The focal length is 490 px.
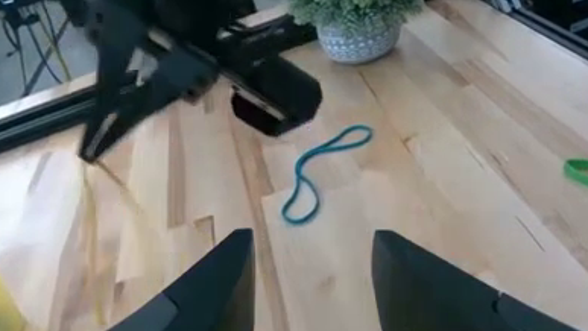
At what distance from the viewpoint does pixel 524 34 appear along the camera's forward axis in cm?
52.1

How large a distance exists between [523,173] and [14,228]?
478 mm

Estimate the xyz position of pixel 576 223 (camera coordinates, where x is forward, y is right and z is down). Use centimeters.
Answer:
(31.9, 17.9, 3.7)

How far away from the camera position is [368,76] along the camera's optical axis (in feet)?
1.768

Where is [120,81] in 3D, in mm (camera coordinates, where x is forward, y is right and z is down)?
(246, -89, -43)

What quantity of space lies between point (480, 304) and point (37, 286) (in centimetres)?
43.0

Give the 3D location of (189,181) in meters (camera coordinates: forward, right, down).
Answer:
(0.474, -0.102, 0.015)

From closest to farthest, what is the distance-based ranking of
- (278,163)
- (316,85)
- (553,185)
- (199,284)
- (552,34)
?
(199,284) < (316,85) < (553,185) < (278,163) < (552,34)

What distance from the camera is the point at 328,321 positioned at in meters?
0.311

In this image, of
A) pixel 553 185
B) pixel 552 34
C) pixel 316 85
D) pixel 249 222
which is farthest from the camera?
pixel 552 34

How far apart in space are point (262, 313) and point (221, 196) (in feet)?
0.459

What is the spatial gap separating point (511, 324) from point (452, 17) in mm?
587

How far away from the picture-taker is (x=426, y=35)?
57.6 centimetres

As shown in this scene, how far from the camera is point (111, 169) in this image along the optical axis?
1.741 ft

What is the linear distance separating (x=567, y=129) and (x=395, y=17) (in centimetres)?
20.6

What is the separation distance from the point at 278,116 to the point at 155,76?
0.268ft

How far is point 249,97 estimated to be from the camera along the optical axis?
0.304m

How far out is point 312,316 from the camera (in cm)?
31.7

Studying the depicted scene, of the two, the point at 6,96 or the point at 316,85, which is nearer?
the point at 316,85

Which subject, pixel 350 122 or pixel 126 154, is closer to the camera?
pixel 350 122

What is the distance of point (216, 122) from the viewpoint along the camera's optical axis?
55.0cm

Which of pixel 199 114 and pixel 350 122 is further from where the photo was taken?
pixel 199 114

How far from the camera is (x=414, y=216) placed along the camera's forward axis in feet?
1.188
